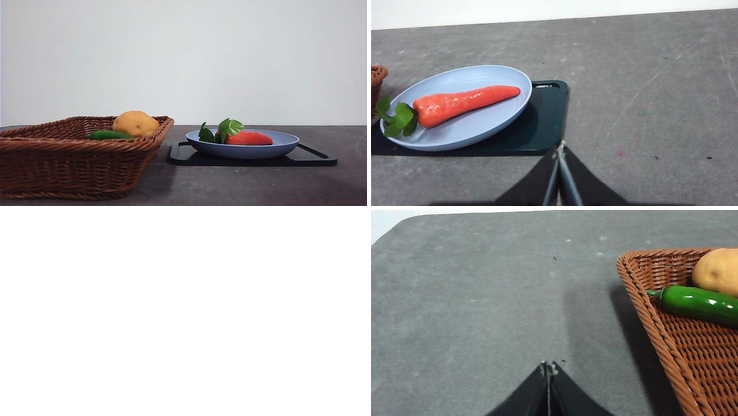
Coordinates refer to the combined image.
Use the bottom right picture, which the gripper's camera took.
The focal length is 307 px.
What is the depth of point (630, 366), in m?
0.293
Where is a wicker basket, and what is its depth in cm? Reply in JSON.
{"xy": [651, 317], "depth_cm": 26.2}
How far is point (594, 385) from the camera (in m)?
0.276
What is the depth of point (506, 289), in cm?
42.3
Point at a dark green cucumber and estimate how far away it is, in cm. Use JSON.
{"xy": [706, 305], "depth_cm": 31.4}
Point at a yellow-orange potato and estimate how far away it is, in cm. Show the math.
Pixel: (730, 272)
Edges: (724, 293), (737, 248)
Apparent span = sqrt((737 - 724)**2 + (293 - 248)**2) = 47 px
Physical span ~ 5.2 cm
Depth = focal length * physical span / apparent span = 307 * 5.2 / 47 = 34.0 cm
